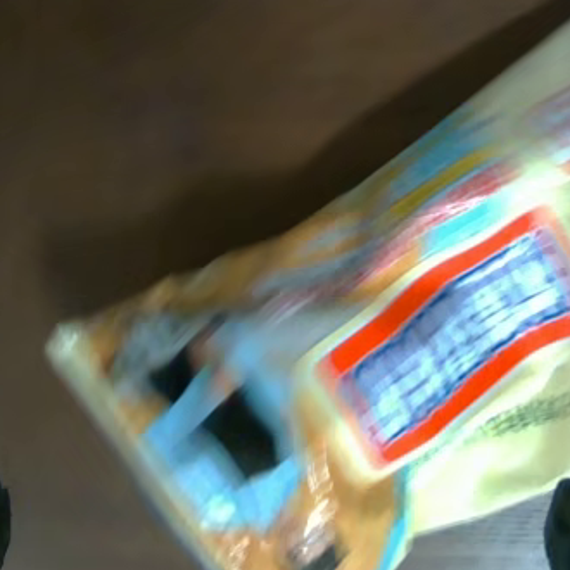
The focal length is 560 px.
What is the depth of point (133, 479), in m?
0.212
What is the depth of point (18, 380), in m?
0.210
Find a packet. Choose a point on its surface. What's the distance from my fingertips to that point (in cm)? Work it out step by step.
Where the fingertips would meet: at (273, 506), depth ≈ 9.5 cm
Packet: at (550, 296), depth ≈ 15.7 cm
Ahead = object depth − fingertip depth = 15.7 − 9.5 = 6.2 cm
Right of the fingertips ≈ 7.8 cm
Down from the fingertips ≈ -3.6 cm
Total distance = √(ahead² + right² + down²) = √(6.2² + 7.8² + (-3.6)²) = 10.6 cm
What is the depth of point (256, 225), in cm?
19.5
